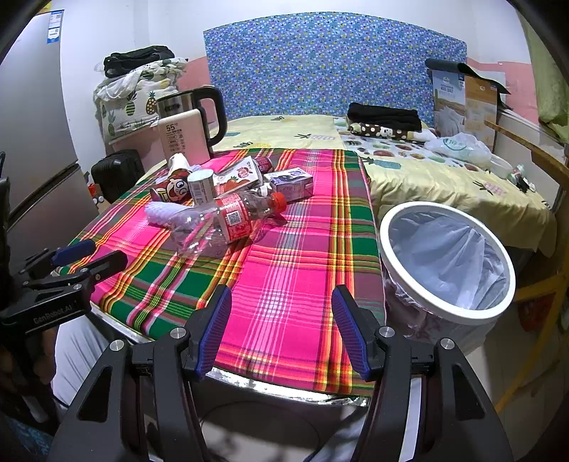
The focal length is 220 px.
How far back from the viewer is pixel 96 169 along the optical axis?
0.883m

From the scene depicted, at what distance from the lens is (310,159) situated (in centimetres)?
50.8

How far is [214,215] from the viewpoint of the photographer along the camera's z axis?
0.253 meters

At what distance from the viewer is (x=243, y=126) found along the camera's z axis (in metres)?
1.255

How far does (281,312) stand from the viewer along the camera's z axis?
0.201 metres

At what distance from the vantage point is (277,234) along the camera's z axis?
0.298 metres

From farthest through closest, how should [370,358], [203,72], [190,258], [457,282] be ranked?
[203,72] > [457,282] > [190,258] > [370,358]

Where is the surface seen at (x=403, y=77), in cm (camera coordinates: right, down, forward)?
(83.7, -106.3, 100.1)

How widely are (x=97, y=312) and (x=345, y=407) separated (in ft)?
0.988

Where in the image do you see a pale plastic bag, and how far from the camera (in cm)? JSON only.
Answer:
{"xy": [448, 263], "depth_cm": 31.8}

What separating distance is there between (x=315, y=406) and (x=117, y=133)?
1445 millimetres

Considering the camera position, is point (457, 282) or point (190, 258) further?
point (457, 282)

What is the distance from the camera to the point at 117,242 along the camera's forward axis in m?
0.308

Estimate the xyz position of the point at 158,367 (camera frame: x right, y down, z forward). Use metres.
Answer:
(-0.040, 0.043, 0.055)

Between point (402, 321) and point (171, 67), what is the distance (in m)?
1.458

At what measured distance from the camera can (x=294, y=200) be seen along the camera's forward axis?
1.194ft

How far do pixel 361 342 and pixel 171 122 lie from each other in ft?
1.962

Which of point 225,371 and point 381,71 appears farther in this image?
point 381,71
